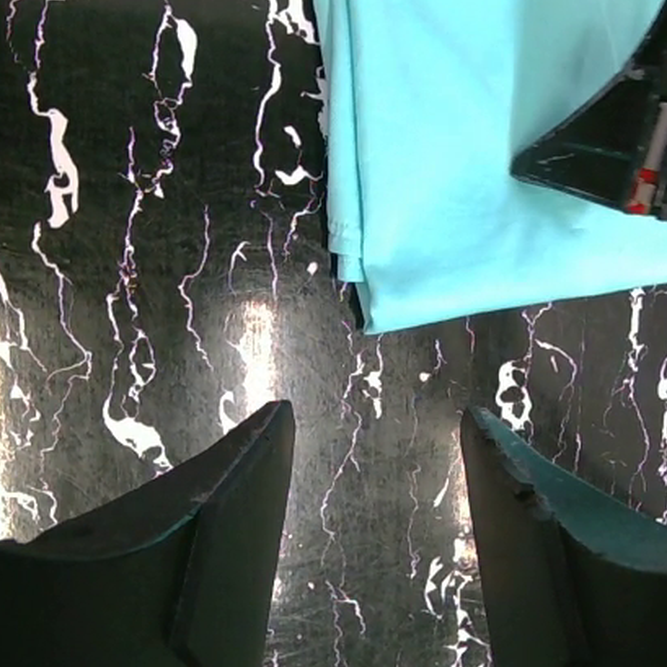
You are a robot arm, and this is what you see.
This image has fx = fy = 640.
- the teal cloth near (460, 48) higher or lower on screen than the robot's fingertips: Higher.
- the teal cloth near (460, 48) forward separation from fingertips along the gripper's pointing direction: 251 mm.
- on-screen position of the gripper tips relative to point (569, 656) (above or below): Above.
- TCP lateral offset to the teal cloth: Right 40 mm.
